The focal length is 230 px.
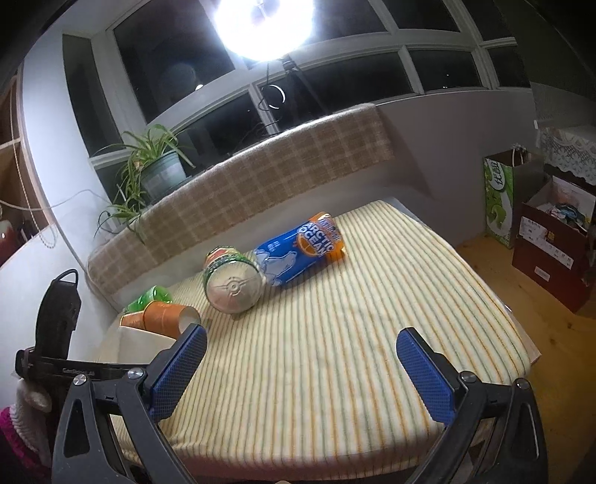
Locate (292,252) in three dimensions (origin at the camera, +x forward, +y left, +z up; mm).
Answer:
(315, 10, 8)

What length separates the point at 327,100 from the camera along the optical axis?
1.003 m

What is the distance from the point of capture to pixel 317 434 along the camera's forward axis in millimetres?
148

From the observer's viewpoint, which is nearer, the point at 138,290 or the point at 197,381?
the point at 197,381

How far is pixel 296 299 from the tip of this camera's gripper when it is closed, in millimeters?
176

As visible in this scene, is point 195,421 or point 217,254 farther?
point 217,254

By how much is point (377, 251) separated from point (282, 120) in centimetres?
103.1

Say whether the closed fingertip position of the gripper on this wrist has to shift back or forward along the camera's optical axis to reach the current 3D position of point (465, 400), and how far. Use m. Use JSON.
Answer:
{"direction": "back", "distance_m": 0.079}

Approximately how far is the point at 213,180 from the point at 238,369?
14.45 inches

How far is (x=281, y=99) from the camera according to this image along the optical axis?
38.57 inches

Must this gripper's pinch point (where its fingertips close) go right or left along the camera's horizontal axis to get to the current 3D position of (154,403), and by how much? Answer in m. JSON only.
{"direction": "left", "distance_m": 0.053}

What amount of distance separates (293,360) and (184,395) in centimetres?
15.5

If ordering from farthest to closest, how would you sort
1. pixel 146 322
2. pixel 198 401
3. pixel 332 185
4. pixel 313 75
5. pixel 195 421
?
pixel 313 75, pixel 332 185, pixel 146 322, pixel 198 401, pixel 195 421

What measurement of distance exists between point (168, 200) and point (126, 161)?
0.867 metres

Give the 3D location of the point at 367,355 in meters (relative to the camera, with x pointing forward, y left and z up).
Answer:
(0.196, -0.063, -0.092)

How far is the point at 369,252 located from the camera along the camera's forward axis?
1.065 feet

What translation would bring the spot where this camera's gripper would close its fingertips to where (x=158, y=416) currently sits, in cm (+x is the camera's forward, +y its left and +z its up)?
(-7.3, 5.3, -2.1)

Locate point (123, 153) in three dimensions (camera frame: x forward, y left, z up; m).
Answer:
(0.828, 0.910, 0.542)

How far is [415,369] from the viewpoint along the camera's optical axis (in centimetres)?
8.5

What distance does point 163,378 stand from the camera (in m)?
0.067

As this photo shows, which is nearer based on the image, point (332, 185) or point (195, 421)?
point (195, 421)

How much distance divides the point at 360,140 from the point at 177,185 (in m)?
0.493

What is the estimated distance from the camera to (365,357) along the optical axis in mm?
195

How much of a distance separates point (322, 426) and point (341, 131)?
47.0cm

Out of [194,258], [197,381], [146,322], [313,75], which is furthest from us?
[313,75]

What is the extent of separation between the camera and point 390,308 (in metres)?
0.229

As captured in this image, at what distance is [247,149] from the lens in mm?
431
